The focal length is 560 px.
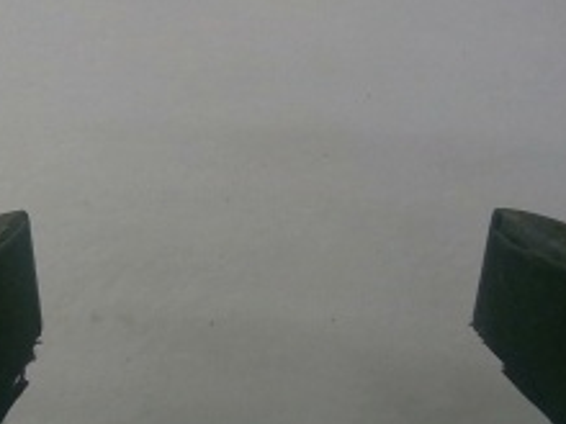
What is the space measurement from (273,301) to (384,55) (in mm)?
89

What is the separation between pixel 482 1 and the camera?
0.192m

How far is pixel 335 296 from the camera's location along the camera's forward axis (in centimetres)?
13.2

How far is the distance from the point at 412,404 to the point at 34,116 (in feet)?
0.421

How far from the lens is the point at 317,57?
0.577 ft

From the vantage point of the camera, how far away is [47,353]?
12.1 centimetres

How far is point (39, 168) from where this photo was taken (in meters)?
0.149

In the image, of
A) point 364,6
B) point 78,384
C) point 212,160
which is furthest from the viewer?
point 364,6

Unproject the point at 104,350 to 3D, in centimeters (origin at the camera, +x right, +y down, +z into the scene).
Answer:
(-4.1, 3.1, 12.2)

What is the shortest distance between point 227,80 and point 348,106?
37 millimetres

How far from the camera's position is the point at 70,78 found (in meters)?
0.168

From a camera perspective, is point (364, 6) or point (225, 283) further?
point (364, 6)

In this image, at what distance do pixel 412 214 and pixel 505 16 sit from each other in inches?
3.30

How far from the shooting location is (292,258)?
0.450ft

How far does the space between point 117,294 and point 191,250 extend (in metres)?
0.021

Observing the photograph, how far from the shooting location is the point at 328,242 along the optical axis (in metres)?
0.140

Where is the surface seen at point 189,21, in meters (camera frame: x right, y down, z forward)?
(-0.031, -0.062, 0.184)

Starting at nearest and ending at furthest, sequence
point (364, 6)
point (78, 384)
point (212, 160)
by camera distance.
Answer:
1. point (78, 384)
2. point (212, 160)
3. point (364, 6)

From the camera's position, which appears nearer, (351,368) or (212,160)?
(351,368)

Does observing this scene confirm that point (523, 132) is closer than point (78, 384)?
No

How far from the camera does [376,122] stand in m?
0.162

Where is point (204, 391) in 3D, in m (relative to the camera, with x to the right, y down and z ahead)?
(-0.017, 0.039, 0.118)

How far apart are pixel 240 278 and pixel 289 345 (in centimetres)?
2.0
